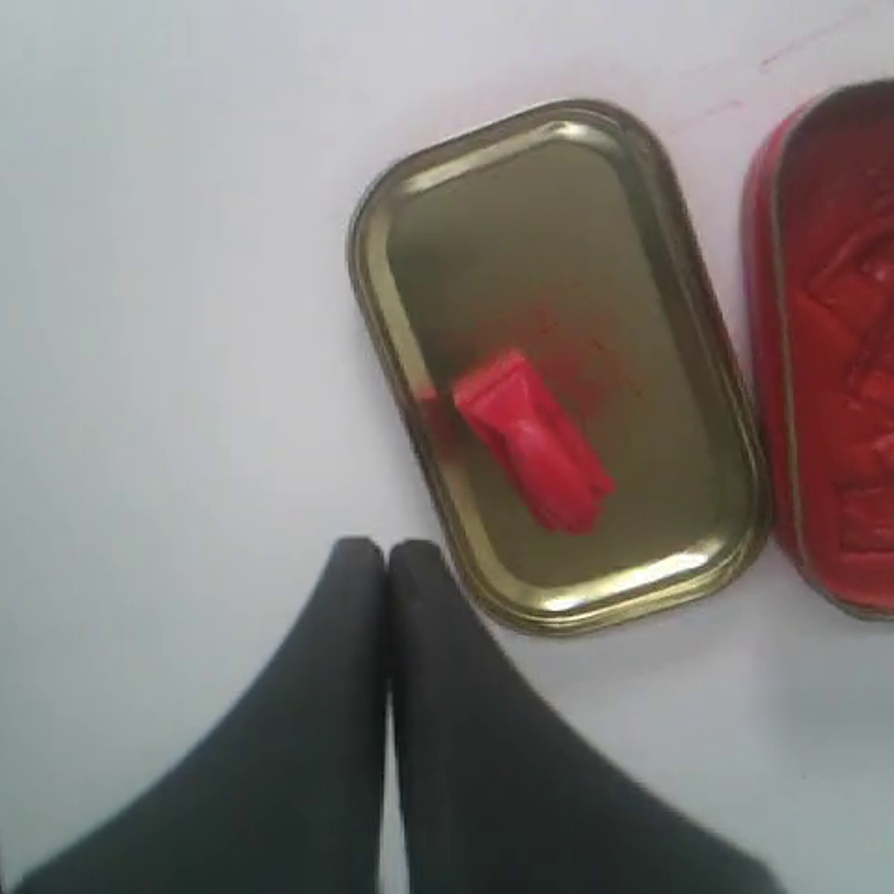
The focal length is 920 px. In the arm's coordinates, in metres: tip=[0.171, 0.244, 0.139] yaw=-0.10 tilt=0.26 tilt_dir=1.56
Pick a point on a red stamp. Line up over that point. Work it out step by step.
Red stamp: pixel (533, 446)
Spot straight below the gripper: (379, 464)
Gap right in the image: about 0.041 m
Gap up in the image: about 0.009 m
Image right, in the arm's axes = (cos(yaw), sin(yaw)) = (cos(-0.10), sin(-0.10)) = (0.995, -0.100)
Image up, in the arm's axes = (-sin(yaw), cos(yaw)) = (0.100, 0.995)
Move = gap right * image right + gap up * image up = 0.041 * (0.995, -0.100) + 0.009 * (0.100, 0.995) = (0.042, 0.005) m
New position = tip + move = (0.171, 0.244) + (0.042, 0.005) = (0.213, 0.249) m
Length of the move = sqrt(0.042^2 + 0.005^2) = 0.042 m
Lined up already (within 0.02 m)? 0.042 >= 0.02, so no
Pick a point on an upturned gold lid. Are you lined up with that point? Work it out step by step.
Upturned gold lid: pixel (585, 224)
Spot straight below the gripper: (379, 464)
Gap right in the image: about 0.054 m
Gap up in the image: about 0.069 m
Image right, in the arm's axes = (cos(yaw), sin(yaw)) = (cos(-0.10), sin(-0.10)) = (0.995, -0.100)
Image up, in the arm's axes = (-sin(yaw), cos(yaw)) = (0.100, 0.995)
Move = gap right * image right + gap up * image up = 0.054 * (0.995, -0.100) + 0.069 * (0.100, 0.995) = (0.061, 0.063) m
New position = tip + move = (0.171, 0.244) + (0.061, 0.063) = (0.232, 0.307) m
Length of the move = sqrt(0.061^2 + 0.063^2) = 0.088 m
Lined up (within 0.02 m)? 0.088 >= 0.02, so no
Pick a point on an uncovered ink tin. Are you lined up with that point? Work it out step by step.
Uncovered ink tin: pixel (883, 373)
Spot straight below the gripper: (379, 464)
Gap right in the image: about 0.134 m
Gap up in the image: about 0.030 m
Image right, in the arm's axes = (cos(yaw), sin(yaw)) = (cos(-0.10), sin(-0.10)) = (0.995, -0.100)
Image up, in the arm's axes = (-sin(yaw), cos(yaw)) = (0.100, 0.995)
Move = gap right * image right + gap up * image up = 0.134 * (0.995, -0.100) + 0.030 * (0.100, 0.995) = (0.136, 0.016) m
New position = tip + move = (0.171, 0.244) + (0.136, 0.016) = (0.307, 0.260) m
Length of the move = sqrt(0.136^2 + 0.016^2) = 0.137 m
Lined up (within 0.02 m)? 0.137 >= 0.02, so no
